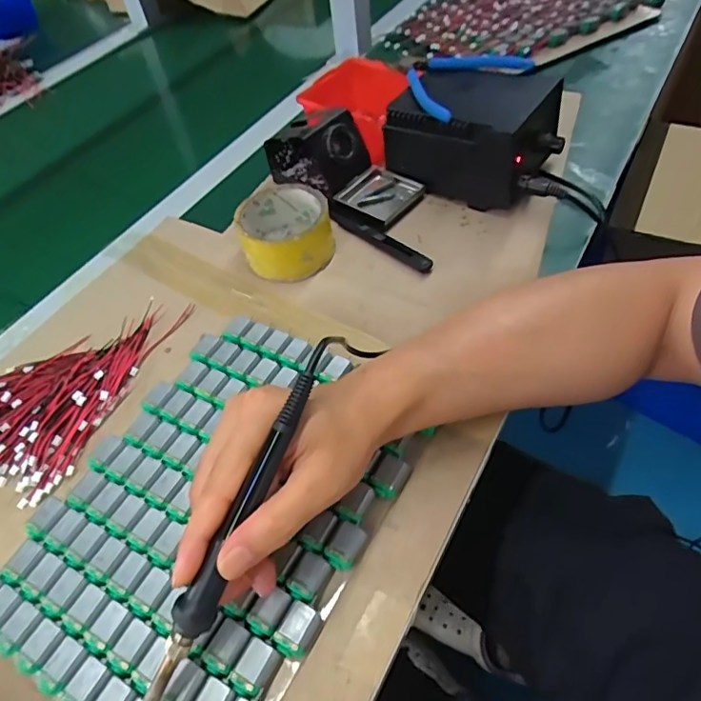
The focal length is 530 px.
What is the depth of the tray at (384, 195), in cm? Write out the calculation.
Endpoints: (333, 199), (424, 188)
Actual size ≈ 9.5 cm
Apparent size = sqrt((424 - 333)^2 + (199 - 188)^2) = 92 px
Distance from the camera = focal length * actual size / apparent size = 530 * 9.5 / 92 = 54.7 cm
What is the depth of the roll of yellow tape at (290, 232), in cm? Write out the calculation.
Endpoints: (236, 231), (332, 231)
Actual size ≈ 9.1 cm
Apparent size = 332 - 236 = 96 px
Distance from the camera = focal length * actual size / apparent size = 530 * 9.1 / 96 = 50.2 cm
